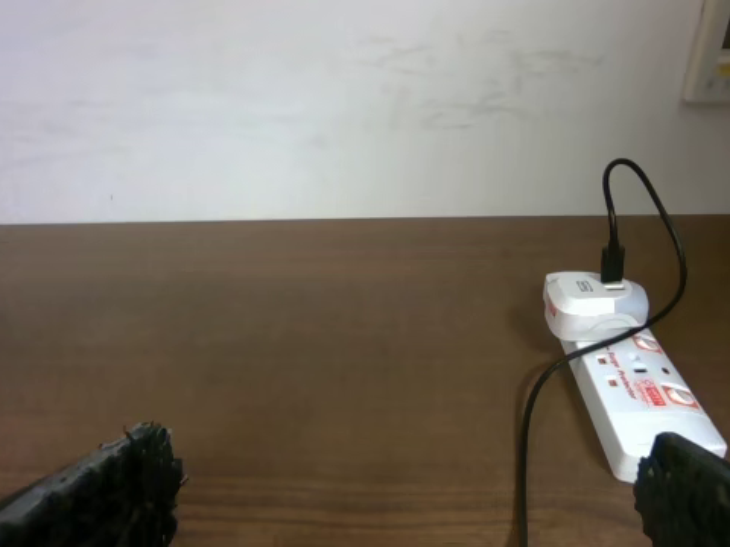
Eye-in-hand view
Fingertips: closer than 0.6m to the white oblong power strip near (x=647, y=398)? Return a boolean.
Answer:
true
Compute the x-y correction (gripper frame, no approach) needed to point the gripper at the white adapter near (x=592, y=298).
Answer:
right: 12.6cm, down: 9.3cm
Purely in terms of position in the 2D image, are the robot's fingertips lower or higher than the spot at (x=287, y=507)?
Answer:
higher
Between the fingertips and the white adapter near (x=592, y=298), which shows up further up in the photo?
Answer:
the white adapter near (x=592, y=298)
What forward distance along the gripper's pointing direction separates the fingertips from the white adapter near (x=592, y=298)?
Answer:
around 24.2cm
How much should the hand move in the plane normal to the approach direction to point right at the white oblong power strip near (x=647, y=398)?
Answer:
right: 14.5cm, down: 12.9cm
